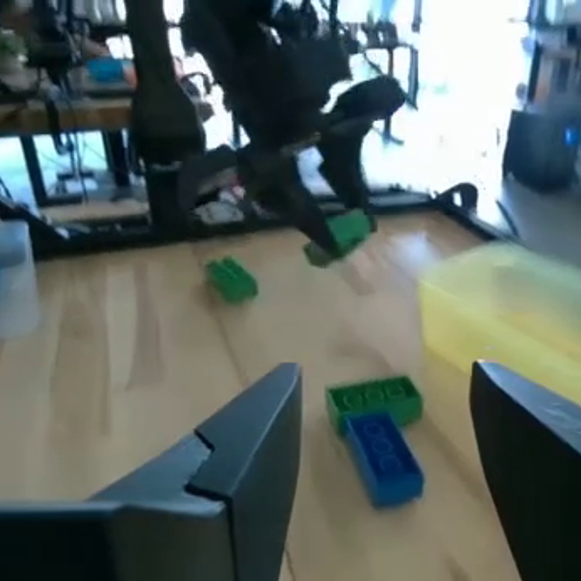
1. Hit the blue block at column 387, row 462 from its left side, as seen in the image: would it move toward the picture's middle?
no
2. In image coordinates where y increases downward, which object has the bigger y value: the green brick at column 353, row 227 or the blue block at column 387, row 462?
the blue block
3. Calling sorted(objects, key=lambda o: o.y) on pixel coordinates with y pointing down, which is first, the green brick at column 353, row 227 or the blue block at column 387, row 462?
the green brick
